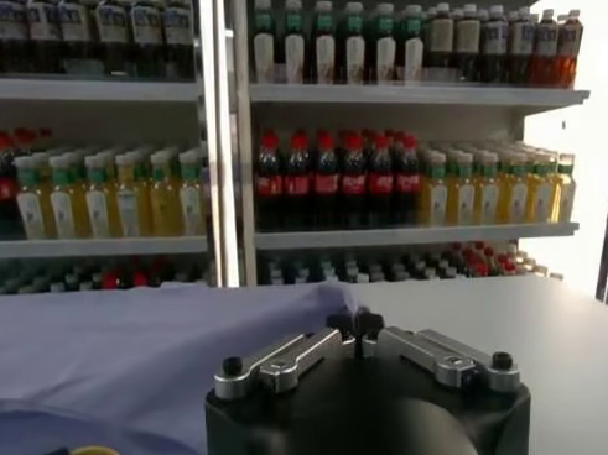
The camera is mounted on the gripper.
Estimate depth: the shirt near x=92, y=348. A rough figure will do. Use a full sentence.
The distance between the camera and the shirt near x=92, y=348 comes out to 38 cm.

Estimate depth: the point at x=555, y=273. A rough figure will do. Use a full sentence.
The distance between the camera and the point at x=555, y=273 comes out to 108 cm.

Estimate depth: the point at x=10, y=308. A rough figure will do. Use a full sentence.
The distance between the camera and the point at x=10, y=308 comes out to 46 cm.

Estimate depth: the point at x=502, y=259. A rough figure will do. Use a full sentence.
The distance between the camera and the point at x=502, y=259 comes out to 111 cm.

Estimate depth: the point at x=448, y=136. A rough figure will do. Use a full sentence.
The distance between the camera and the point at x=448, y=136 comes out to 134 cm.

